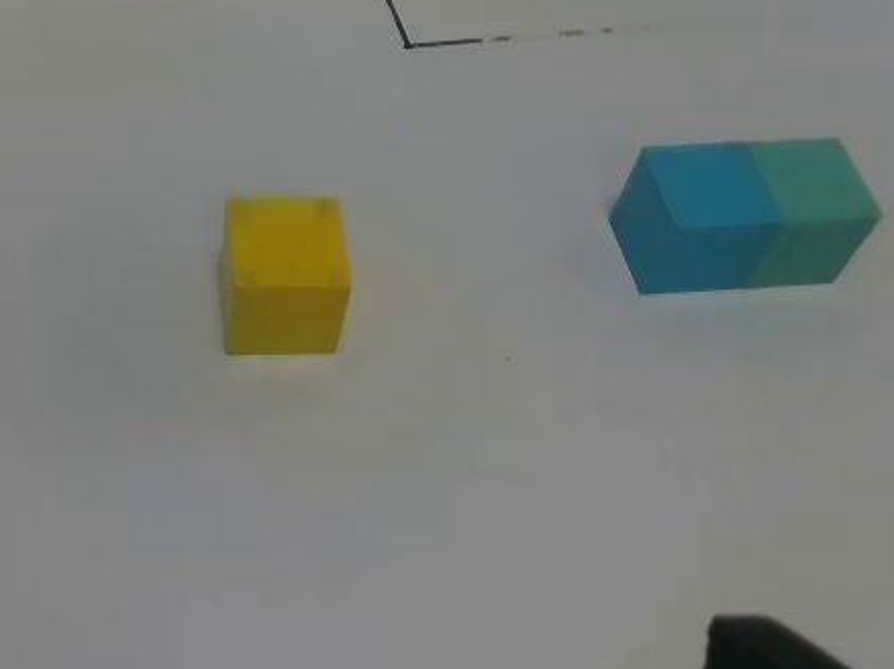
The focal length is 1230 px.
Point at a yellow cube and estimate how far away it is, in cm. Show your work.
Pixel: (286, 276)
Edges: (285, 198), (285, 353)
Size in the image = 353 − 198 = 155 px
Real size ≈ 5.5 cm
Distance = focal length × real size / size in the image = 1230 × 5.5 / 155 = 43.6 cm
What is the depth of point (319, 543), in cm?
40.0
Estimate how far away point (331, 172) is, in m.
0.50
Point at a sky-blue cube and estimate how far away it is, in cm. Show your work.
Pixel: (694, 217)
Edges: (611, 222), (780, 213)
Size in the image = √((780 − 611)² + (222 − 213)²) = 169 px
Real size ≈ 6.3 cm
Distance = focal length × real size / size in the image = 1230 × 6.3 / 169 = 45.9 cm
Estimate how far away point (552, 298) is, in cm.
46.8
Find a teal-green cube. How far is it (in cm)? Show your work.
Pixel: (831, 215)
Edges: (814, 139), (816, 282)
Size in the image = √((816 − 814)² + (282 − 139)²) = 143 px
Real size ≈ 5.4 cm
Distance = focal length × real size / size in the image = 1230 × 5.4 / 143 = 46.4 cm
